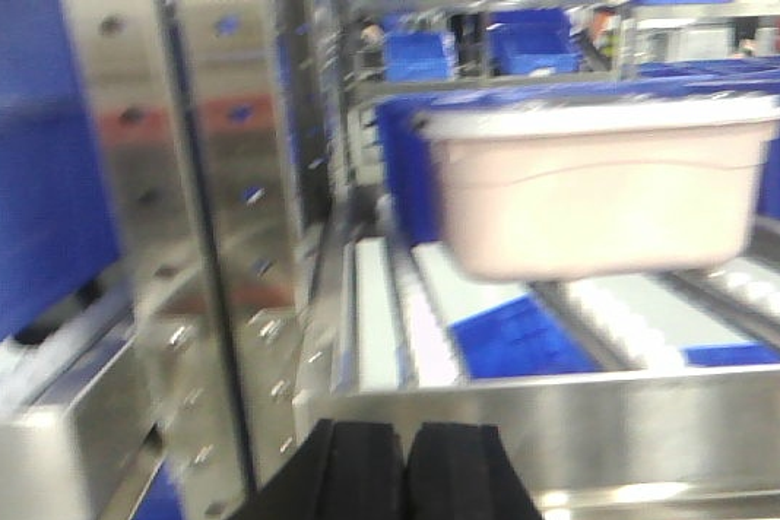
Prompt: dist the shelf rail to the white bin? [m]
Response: 0.316

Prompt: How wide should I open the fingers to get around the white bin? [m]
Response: 0.158

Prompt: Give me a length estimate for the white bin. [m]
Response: 0.298

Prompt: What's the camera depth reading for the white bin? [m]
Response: 0.647

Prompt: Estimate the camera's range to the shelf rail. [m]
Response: 0.388

